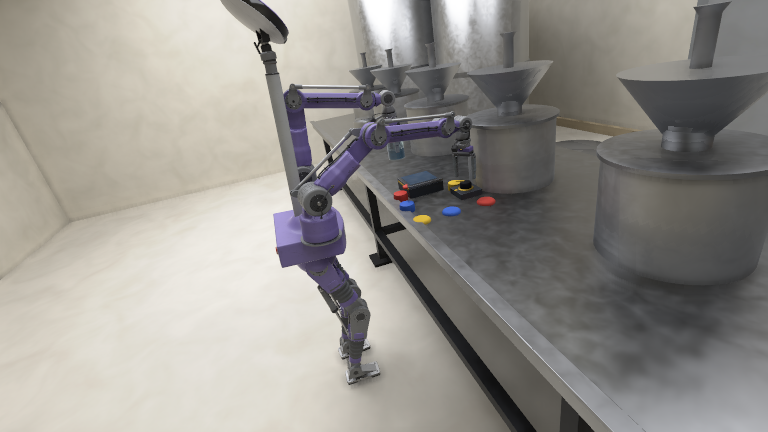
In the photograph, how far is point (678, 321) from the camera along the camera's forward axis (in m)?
0.874

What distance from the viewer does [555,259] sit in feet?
3.848

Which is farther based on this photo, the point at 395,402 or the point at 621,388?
the point at 395,402

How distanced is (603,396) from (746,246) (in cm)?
58.2

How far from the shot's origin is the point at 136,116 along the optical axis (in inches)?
196.82

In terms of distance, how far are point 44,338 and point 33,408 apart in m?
0.817

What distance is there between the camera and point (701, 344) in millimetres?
807

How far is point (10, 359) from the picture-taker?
8.401ft

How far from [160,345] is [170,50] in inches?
161.03

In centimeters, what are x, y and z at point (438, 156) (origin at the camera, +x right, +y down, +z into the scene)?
(34.9, -38.1, 237.1)

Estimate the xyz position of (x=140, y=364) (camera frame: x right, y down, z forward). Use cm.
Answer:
(-151.6, 92.4, 230.4)

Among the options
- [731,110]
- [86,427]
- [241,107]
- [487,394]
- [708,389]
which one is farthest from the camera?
[241,107]

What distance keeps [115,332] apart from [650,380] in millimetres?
3153

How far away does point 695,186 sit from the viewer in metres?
0.875

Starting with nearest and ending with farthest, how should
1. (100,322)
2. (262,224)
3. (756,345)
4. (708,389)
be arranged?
(708,389)
(756,345)
(100,322)
(262,224)

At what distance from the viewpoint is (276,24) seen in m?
1.264

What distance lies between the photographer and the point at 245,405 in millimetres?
1897

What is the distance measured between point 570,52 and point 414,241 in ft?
13.364

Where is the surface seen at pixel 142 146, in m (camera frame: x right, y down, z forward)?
(-3.358, -0.966, 5.146)

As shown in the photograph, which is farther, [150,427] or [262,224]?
[262,224]

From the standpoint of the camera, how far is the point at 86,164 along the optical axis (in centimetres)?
502.1

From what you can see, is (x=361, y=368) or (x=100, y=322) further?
(x=100, y=322)

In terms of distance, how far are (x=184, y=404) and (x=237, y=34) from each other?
4706 millimetres
